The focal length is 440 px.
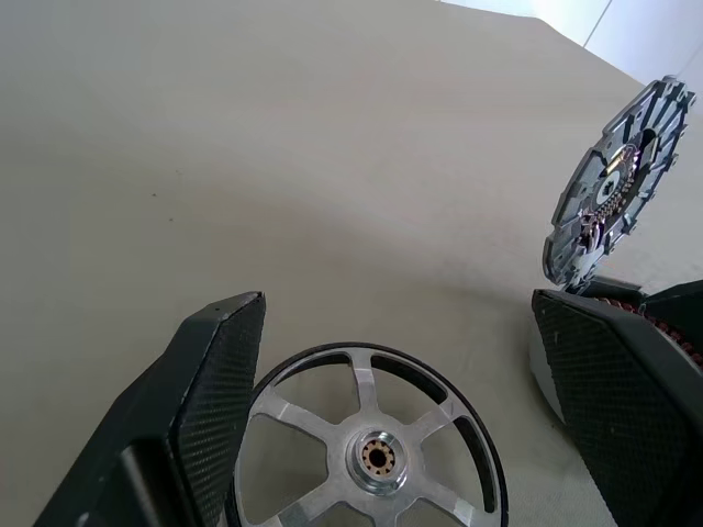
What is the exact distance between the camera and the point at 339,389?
0.161 metres

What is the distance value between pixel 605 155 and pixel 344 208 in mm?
130

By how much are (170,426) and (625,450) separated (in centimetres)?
7.1

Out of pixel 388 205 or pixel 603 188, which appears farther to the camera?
pixel 388 205

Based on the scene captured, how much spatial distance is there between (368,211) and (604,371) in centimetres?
17.8

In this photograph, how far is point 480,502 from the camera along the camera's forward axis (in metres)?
0.148

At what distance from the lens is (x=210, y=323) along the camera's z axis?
7.8cm

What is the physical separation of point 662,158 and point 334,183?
0.530 feet

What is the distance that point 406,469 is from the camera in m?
0.118

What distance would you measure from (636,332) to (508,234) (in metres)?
0.198

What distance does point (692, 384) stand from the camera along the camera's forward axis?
62 millimetres

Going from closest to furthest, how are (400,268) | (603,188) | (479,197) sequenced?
(603,188), (400,268), (479,197)

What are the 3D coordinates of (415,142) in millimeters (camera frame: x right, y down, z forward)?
(50, -92, 317)

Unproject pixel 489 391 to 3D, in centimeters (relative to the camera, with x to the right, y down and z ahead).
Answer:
(5.9, 5.2, 17.8)

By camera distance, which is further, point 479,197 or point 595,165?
point 479,197

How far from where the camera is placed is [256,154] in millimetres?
256

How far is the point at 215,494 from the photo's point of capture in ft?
0.233

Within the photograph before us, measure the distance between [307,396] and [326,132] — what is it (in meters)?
0.197

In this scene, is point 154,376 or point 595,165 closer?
point 154,376

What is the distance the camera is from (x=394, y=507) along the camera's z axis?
11.3 cm

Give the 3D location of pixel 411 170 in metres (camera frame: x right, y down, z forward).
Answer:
(0.042, -0.064, 0.287)

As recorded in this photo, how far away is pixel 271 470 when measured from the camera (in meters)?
0.139

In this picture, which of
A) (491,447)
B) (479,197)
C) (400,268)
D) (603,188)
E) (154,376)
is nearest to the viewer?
(154,376)
